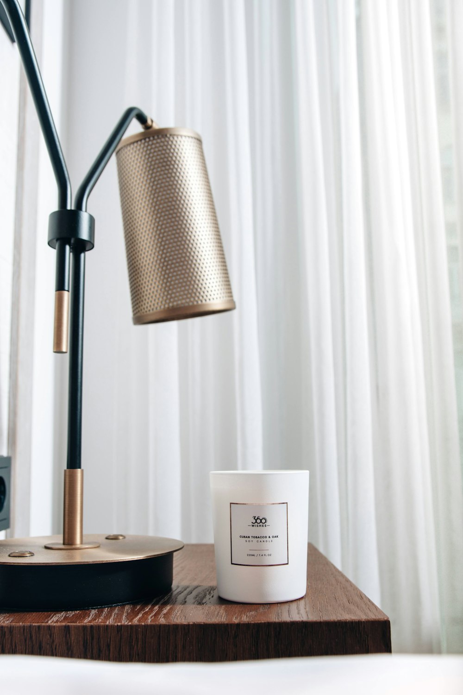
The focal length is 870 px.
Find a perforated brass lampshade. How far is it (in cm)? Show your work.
Location: (170, 228)
Edge pixels: (155, 128), (184, 317)
Size in pixels = √((184 − 155)² + (317 − 128)²) = 191 px
Physical size ≈ 16.0 cm
Depth = focal length × physical size ÷ size in pixels = 870 × 16.0 ÷ 191 = 72.9 cm
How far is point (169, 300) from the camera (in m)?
0.711
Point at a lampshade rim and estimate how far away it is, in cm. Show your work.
Location: (184, 312)
Edge pixels: (133, 319), (235, 304)
Size in pixels = √((235 − 133)² + (319 − 304)²) = 103 px
Physical size ≈ 8.5 cm
Depth = focal length × physical size ÷ size in pixels = 870 × 8.5 ÷ 103 = 71.8 cm
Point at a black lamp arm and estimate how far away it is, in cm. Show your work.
Location: (108, 154)
Edge pixels: (74, 208), (138, 109)
Size in pixels = √((138 − 74)² + (208 − 109)²) = 118 px
Physical size ≈ 9.8 cm
Depth = focal length × physical size ÷ size in pixels = 870 × 9.8 ÷ 118 = 72.3 cm
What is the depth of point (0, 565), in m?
0.574
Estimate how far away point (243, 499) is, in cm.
60.1
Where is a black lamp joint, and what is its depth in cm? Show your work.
Location: (71, 229)
Edge pixels: (48, 224), (94, 235)
Size in pixels = √((94 − 48)² + (235 − 224)²) = 47 px
Physical size ≈ 3.6 cm
Depth = focal length × physical size ÷ size in pixels = 870 × 3.6 ÷ 47 = 66.6 cm
